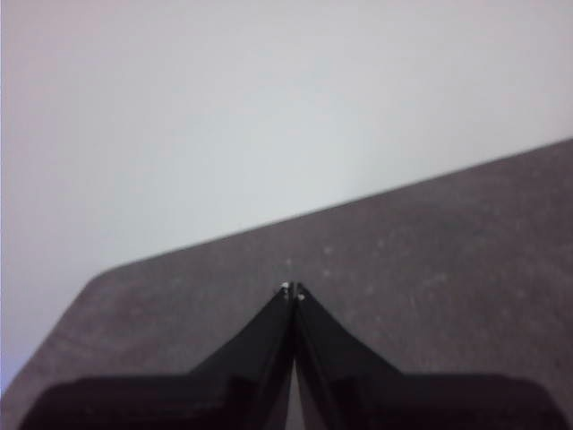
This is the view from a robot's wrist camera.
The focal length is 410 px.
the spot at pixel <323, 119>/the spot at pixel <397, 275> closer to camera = spot at pixel <397, 275>
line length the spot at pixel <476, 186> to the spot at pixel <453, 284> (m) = 0.321
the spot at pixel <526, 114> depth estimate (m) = 0.821
